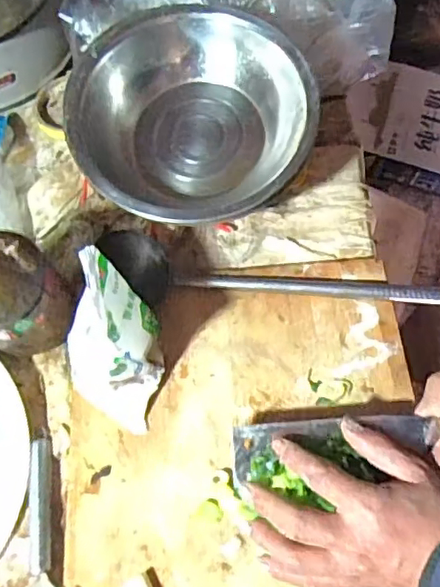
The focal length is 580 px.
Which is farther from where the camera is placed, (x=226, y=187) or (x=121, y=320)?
(x=226, y=187)

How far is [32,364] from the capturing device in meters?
0.593

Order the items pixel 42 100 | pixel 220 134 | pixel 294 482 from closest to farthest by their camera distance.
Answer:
pixel 294 482 → pixel 220 134 → pixel 42 100

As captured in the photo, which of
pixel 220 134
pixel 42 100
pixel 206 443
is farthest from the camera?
pixel 42 100

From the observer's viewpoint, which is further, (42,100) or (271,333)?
(42,100)

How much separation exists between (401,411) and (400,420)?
4.1 centimetres

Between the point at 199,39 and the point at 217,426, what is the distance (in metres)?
0.396

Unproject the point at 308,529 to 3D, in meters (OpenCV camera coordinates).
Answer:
(0.068, 0.177, 0.456)

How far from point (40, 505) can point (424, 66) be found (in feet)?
4.279

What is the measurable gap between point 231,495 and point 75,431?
153 mm

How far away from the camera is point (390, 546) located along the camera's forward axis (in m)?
0.443

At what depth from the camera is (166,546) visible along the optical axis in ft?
1.698

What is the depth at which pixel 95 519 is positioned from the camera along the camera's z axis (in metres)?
0.525

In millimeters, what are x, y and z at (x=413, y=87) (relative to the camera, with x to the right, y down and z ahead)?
(469, -499, 1326)

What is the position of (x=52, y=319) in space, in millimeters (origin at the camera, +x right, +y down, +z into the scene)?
(-151, 22, 543)

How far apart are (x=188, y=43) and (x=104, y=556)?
0.497 meters

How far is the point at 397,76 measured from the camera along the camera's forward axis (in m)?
1.330

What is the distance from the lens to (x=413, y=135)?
4.232 feet

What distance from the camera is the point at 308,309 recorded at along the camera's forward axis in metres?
0.586

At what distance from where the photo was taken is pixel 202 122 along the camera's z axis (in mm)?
618

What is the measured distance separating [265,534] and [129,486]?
12.9 centimetres

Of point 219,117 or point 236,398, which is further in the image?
point 219,117

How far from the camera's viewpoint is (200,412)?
557 millimetres
